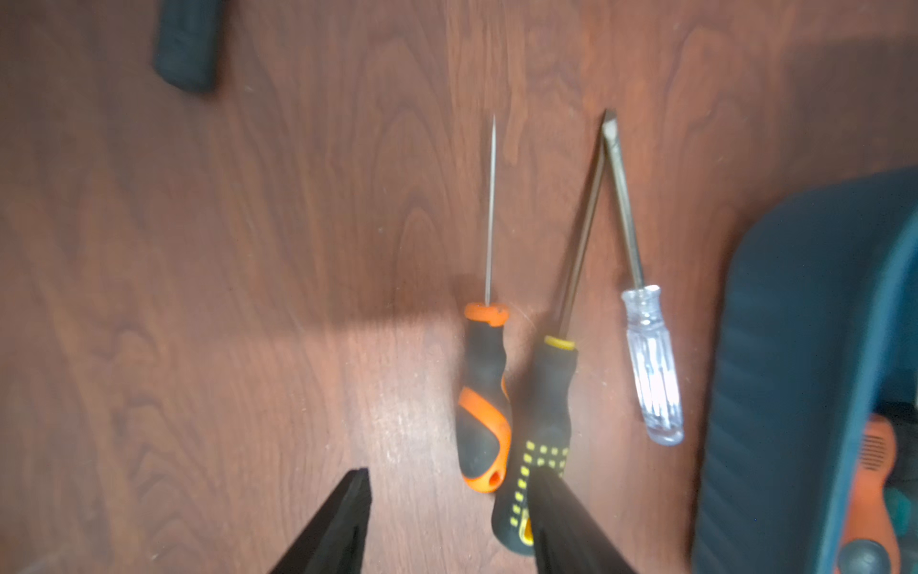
Is the orange-and-black screwdriver at 485,397 on the gripper's right or left side? Tell me briefly.
Easy: right.

how much do we shift the wrist sideways to center the fingers on the black-and-yellow screwdriver at 541,422
Answer in a sentence.
I'd say 4.0 cm to the right.

Find the depth of the orange-and-black screwdriver at 485,397. Tell me briefly.
Looks like 14.7 cm.

How far does the hand have to reach forward to get level with the black-and-yellow screwdriver at 541,422? Tell me briefly.
The black-and-yellow screwdriver at 541,422: 4.4 cm.

